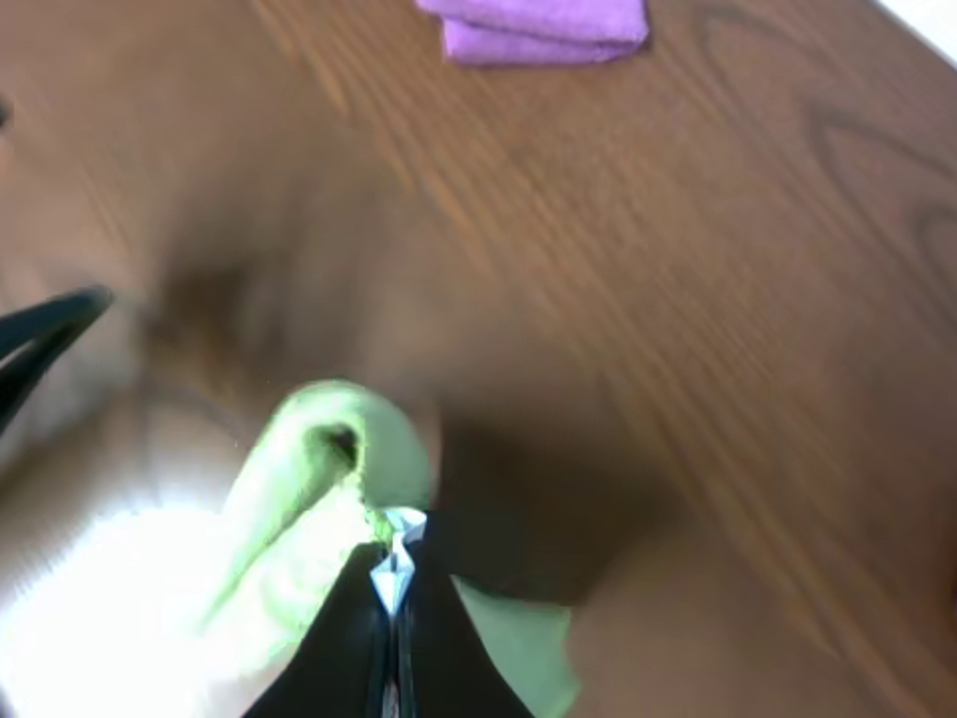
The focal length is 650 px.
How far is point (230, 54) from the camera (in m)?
0.459
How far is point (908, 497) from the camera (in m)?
0.373
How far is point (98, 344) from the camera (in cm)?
41.3
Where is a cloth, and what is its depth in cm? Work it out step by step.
Pixel: (585, 30)
Edge pixels: (443, 32), (646, 32)
Apparent size = 646 − 443 = 203 px
True size ≈ 13.3 cm
Distance from the camera = focal length × true size / apparent size = 650 × 13.3 / 203 = 42.6 cm
